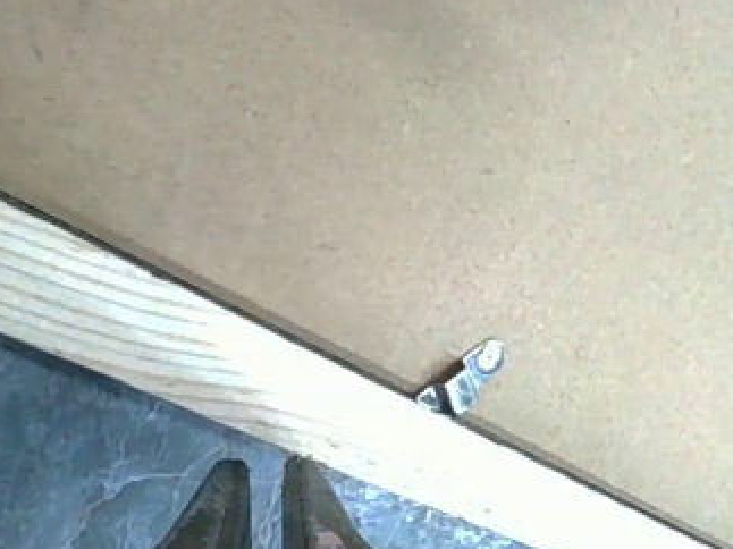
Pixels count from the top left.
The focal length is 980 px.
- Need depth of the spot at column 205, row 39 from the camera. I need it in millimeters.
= 133
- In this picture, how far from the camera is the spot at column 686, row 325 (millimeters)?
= 206
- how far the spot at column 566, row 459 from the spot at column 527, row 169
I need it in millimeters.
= 62
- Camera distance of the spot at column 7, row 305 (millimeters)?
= 118
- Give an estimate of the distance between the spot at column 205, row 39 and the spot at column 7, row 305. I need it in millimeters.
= 44
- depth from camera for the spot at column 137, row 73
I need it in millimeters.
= 130
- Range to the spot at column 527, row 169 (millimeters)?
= 171
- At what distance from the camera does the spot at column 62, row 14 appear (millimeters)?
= 122
